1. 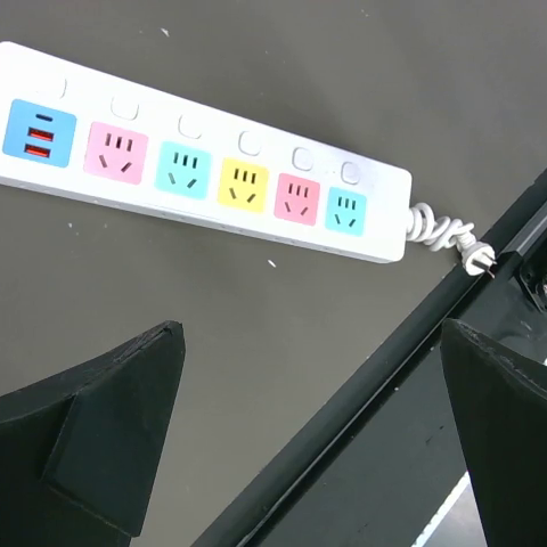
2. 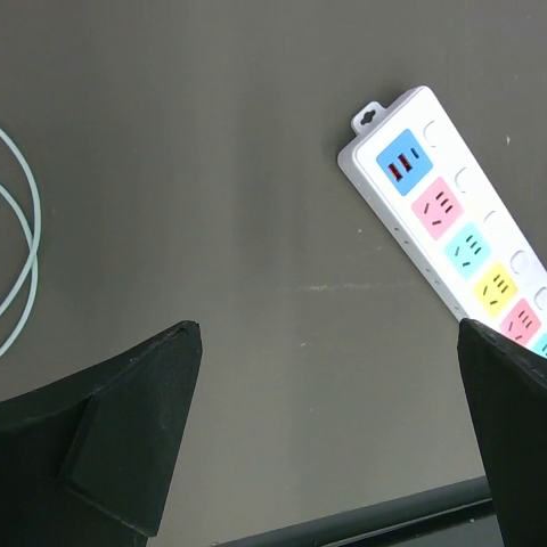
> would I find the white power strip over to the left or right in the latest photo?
right
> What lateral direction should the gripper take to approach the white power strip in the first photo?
left
